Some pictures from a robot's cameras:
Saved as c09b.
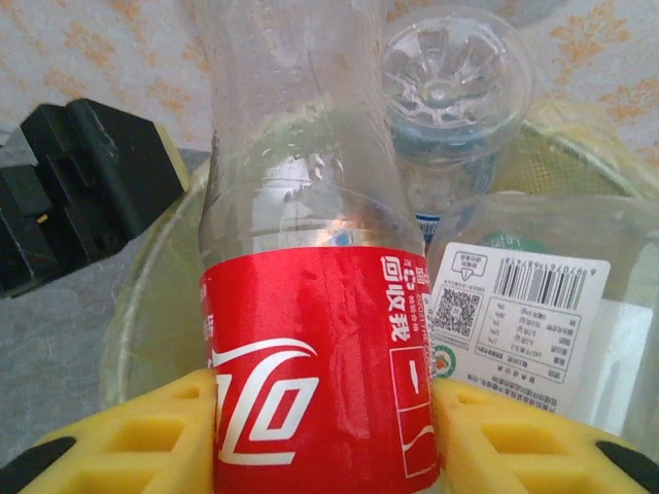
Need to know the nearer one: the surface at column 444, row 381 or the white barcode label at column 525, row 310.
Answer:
The surface at column 444, row 381.
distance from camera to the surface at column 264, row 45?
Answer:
99 millimeters.
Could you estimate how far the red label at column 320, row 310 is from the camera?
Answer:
76 millimeters.
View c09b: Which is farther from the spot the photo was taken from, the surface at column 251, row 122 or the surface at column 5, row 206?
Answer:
The surface at column 5, row 206.
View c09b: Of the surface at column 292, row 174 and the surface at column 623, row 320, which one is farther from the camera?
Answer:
The surface at column 623, row 320.
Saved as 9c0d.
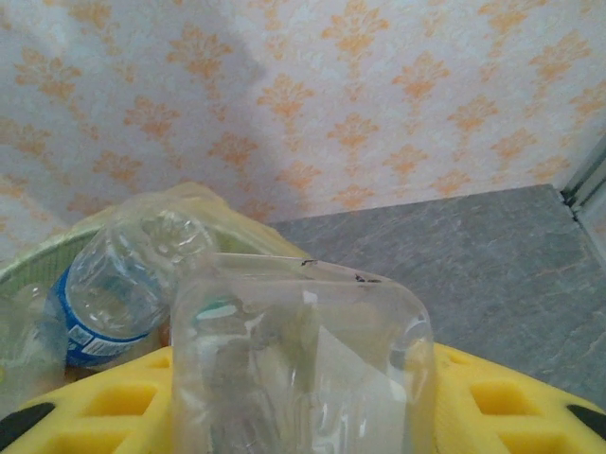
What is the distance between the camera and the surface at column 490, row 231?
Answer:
526 millimeters.
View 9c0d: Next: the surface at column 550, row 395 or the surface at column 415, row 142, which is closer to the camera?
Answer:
The surface at column 550, row 395.
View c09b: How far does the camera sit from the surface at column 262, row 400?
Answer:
73 millimeters.
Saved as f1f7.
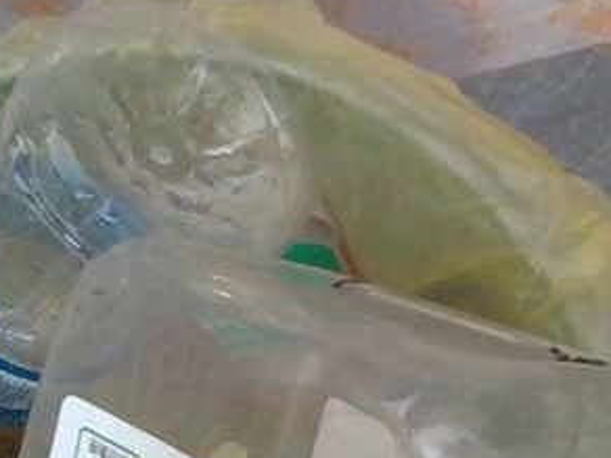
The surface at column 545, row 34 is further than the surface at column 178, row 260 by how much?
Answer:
342 millimeters.
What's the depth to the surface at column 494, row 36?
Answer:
477 millimeters.
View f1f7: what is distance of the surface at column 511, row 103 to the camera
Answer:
489 millimeters.
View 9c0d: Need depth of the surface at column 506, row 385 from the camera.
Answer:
68 millimeters.
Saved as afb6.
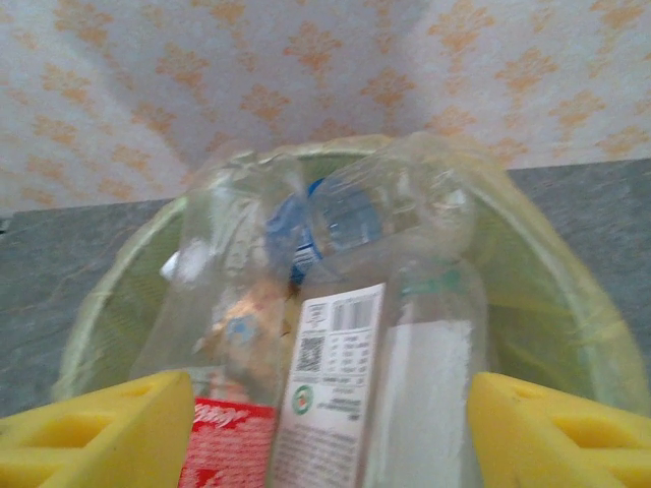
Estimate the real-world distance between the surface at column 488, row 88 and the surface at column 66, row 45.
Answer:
445 millimeters.
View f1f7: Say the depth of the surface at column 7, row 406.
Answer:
213 millimeters.
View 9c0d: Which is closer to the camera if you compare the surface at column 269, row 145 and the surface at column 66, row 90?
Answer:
The surface at column 66, row 90.
